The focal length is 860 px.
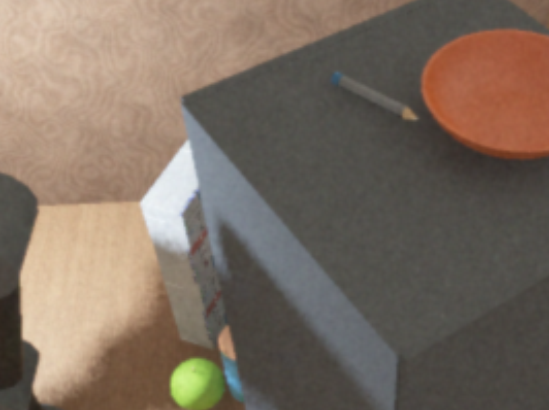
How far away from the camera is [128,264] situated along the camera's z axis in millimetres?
1408

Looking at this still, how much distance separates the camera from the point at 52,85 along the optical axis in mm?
1541

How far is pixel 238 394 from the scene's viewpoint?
120.0 cm

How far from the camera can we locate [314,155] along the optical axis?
0.687 metres

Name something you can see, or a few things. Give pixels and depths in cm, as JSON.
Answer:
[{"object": "bowl", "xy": [514, 93], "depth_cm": 71.5}, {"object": "pencil", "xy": [372, 95], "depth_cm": 71.8}]

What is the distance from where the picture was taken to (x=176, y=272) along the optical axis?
46.00 inches

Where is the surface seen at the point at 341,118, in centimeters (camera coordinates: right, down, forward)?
(5.6, -7.1, 71.5)

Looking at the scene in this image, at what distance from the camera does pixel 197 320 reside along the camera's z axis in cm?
123.8

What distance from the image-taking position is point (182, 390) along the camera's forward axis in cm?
117.4

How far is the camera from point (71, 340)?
51.79 inches

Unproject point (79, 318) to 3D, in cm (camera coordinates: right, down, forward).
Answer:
(-29.3, 17.4, 134.3)
